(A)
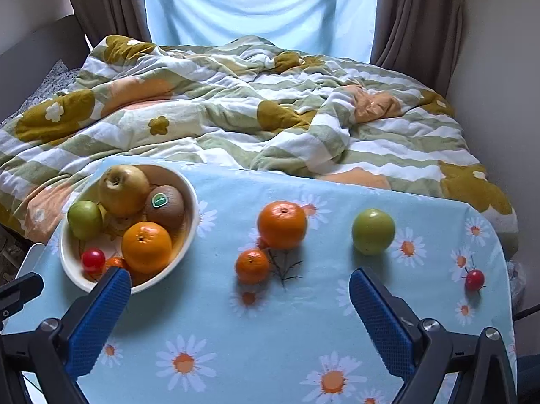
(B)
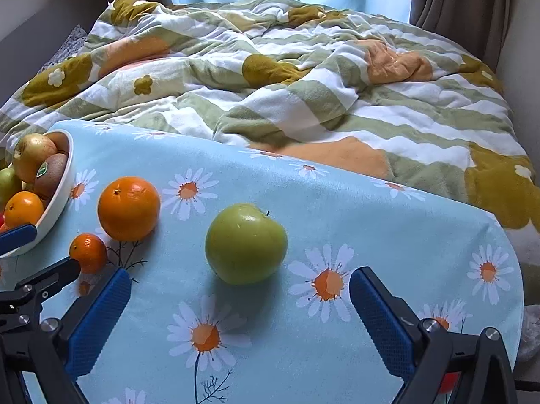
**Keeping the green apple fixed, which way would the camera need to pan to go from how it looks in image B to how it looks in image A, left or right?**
left

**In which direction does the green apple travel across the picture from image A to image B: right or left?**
left

